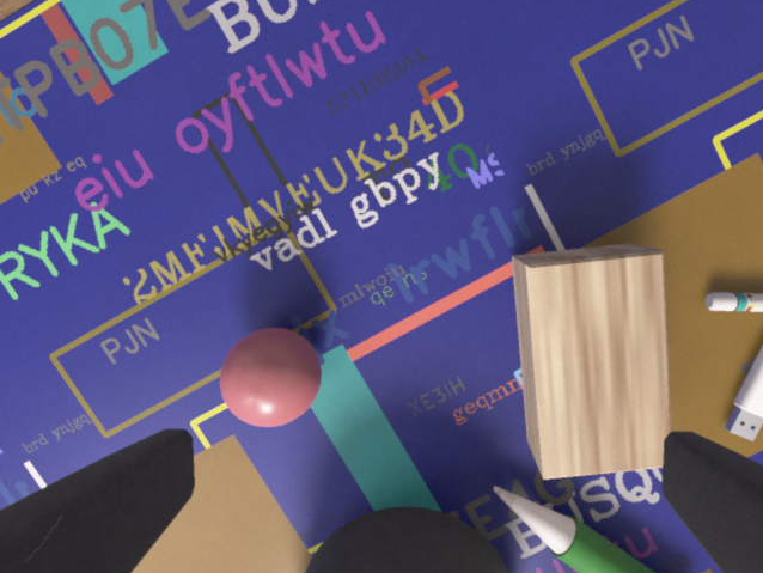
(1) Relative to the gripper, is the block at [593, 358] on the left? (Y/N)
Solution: N
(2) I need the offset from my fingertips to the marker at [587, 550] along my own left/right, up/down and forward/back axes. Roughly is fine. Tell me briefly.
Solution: It needs 3 inches to the right, 4 inches down and 4 inches forward.
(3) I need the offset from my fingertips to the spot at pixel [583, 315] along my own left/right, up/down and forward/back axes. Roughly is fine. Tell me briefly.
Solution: The move is 2 inches to the right, 1 inch up and 3 inches forward.
